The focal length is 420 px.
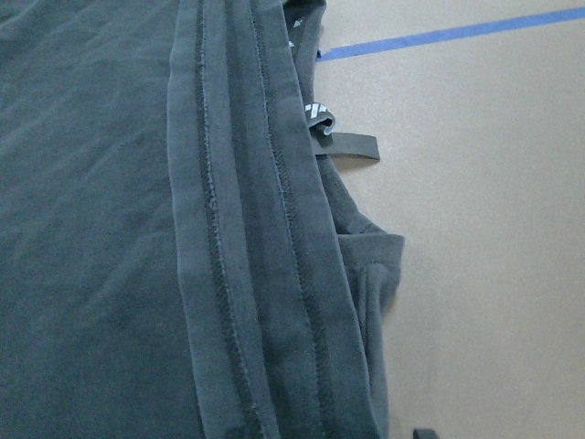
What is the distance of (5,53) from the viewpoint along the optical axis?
0.28m

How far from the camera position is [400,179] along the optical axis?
21.8 centimetres

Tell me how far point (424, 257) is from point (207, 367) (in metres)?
0.11

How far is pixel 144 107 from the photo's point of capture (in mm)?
245

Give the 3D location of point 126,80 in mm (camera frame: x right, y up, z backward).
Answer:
(-102, 84, -258)

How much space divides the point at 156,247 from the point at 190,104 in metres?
0.09

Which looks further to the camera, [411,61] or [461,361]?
[411,61]

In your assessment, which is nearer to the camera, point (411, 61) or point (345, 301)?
point (345, 301)

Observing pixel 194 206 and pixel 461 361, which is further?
pixel 194 206

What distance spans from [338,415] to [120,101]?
0.21 metres

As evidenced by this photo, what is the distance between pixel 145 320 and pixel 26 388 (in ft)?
0.18

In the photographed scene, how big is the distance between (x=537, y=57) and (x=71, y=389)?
0.30 meters

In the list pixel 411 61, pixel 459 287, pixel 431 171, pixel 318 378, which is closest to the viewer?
pixel 318 378

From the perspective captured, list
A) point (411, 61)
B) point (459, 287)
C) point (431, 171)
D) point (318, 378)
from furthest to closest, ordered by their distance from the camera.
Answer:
1. point (411, 61)
2. point (431, 171)
3. point (459, 287)
4. point (318, 378)

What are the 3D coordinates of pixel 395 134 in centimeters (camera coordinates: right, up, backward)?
(5.6, 4.6, -23.3)

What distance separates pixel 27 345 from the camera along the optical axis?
7.20 inches

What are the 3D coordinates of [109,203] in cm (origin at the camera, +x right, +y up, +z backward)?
(-9.4, 0.7, -21.6)

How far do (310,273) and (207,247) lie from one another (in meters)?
0.05

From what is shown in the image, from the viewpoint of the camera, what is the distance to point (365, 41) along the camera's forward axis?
27.1 centimetres

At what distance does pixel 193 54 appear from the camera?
10.23 inches

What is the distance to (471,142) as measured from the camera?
0.746 ft

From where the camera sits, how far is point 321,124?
22.5 centimetres

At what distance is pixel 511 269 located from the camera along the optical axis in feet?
0.63
